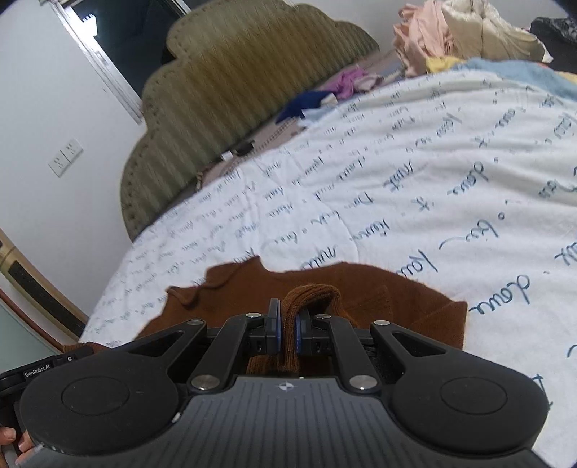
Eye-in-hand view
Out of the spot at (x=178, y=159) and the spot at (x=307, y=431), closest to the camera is the spot at (x=307, y=431).
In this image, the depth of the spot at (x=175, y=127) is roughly 108cm.
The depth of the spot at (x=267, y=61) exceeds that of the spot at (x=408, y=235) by 100cm.
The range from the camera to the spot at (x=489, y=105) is 24cm.
